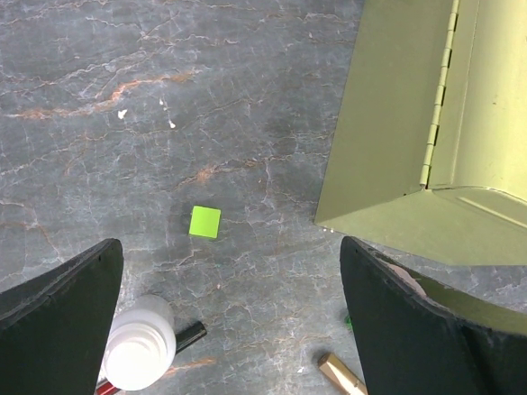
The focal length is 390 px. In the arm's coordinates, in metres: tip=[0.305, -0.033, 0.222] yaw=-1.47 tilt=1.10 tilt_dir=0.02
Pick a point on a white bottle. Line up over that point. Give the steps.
White bottle: pixel (140, 353)
Spot straight below the gripper: (199, 269)
Offset right in the picture ≈ -0.037 m
Offset up in the picture ≈ -0.048 m
Picture right, in the arm's axes = (cos(yaw), sin(yaw)) = (cos(-1.47), sin(-1.47)) = (0.101, -0.995)
Picture up, in the arm's axes = (-sin(yaw), cos(yaw)) = (0.995, 0.101)
Move = offset right · picture right + offset up · picture up = -0.037 · (0.101, -0.995) + (-0.048) · (0.995, 0.101) = (-0.051, 0.032) m
Target = tip + move = (0.305, -0.033) + (-0.051, 0.032) = (0.254, -0.001) m
Length of the move = √((-0.051)² + 0.032²) = 0.060 m
Lined up to begin with (within 0.02 m)? 0.060 ≥ 0.02, so no
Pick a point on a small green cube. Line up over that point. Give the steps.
Small green cube: pixel (205, 215)
Spot straight below the gripper: (199, 269)
Offset right in the picture ≈ 0.004 m
Offset up in the picture ≈ 0.044 m
Picture right, in the arm's axes = (cos(yaw), sin(yaw)) = (cos(-1.47), sin(-1.47)) = (0.101, -0.995)
Picture up, in the arm's axes = (-sin(yaw), cos(yaw)) = (0.995, 0.101)
Move = offset right · picture right + offset up · picture up = 0.004 · (0.101, -0.995) + 0.044 · (0.995, 0.101) = (0.044, 0.000) m
Target = tip + move = (0.305, -0.033) + (0.044, 0.000) = (0.349, -0.033) m
Length of the move = √(0.044² + 0.000²) = 0.044 m
Lined up to begin with (within 0.02 m)? 0.044 ≥ 0.02, so no
